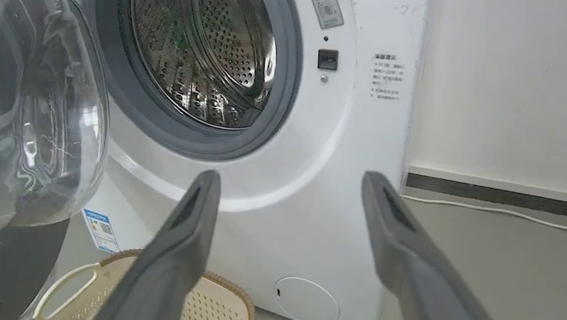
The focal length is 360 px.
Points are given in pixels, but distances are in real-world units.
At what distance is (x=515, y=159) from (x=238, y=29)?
721 mm

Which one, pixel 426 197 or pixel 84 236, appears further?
pixel 426 197

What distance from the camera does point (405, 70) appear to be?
0.35 meters

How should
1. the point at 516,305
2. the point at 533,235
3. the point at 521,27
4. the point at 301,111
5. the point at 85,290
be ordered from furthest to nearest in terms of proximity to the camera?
the point at 533,235, the point at 521,27, the point at 516,305, the point at 85,290, the point at 301,111

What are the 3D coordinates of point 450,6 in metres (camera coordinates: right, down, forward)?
(0.360, -0.332, 0.766)

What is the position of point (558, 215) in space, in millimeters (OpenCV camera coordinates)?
(685, 139, 873)

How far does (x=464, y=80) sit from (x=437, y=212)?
334 millimetres

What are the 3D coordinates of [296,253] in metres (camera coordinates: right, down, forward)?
(0.020, 0.138, 0.528)

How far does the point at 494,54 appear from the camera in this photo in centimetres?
77.5

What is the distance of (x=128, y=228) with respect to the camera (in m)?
0.68

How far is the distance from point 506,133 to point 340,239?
23.62 inches

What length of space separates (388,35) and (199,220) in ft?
1.00

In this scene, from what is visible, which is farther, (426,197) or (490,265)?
(426,197)

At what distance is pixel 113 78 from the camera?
53.3 cm

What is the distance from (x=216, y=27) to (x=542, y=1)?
2.195 feet

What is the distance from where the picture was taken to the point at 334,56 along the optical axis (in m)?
0.39

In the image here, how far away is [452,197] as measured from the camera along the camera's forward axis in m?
0.96

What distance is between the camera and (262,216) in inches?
20.46

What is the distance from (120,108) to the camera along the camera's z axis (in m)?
0.56

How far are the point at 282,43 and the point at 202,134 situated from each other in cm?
22.7

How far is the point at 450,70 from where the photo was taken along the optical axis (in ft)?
2.70

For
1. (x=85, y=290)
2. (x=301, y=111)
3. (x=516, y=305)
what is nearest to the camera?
(x=301, y=111)

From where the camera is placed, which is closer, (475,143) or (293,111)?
(293,111)
